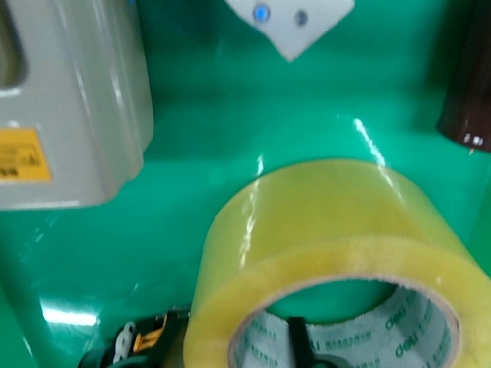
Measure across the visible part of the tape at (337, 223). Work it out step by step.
Actual size ~ 9.2 cm
Edges: (192, 303), (484, 273)
Apparent size = sqrt((484 - 192)**2 + (303 - 273)**2) = 294 px
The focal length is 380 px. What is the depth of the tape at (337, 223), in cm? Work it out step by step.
Distance from the camera = focal length * actual size / apparent size = 380 * 9.2 / 294 = 11.9 cm
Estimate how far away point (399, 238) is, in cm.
10.7
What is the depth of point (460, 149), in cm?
14.5
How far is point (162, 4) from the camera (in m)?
0.118
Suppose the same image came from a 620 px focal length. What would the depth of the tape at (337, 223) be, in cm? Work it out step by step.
Distance from the camera = focal length * actual size / apparent size = 620 * 9.2 / 294 = 19.4 cm
